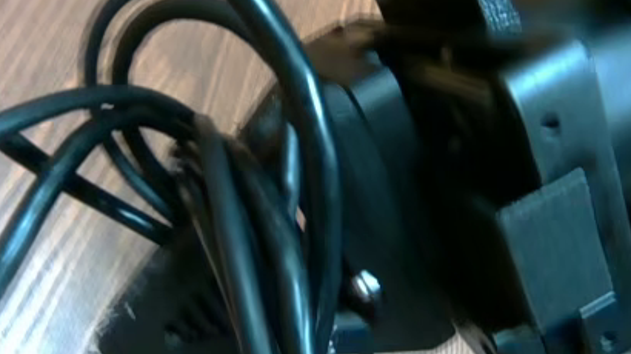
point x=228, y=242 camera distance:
8 centimetres
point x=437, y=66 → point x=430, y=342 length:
6 centimetres
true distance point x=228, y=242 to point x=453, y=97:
5 centimetres
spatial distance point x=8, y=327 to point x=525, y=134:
26 centimetres
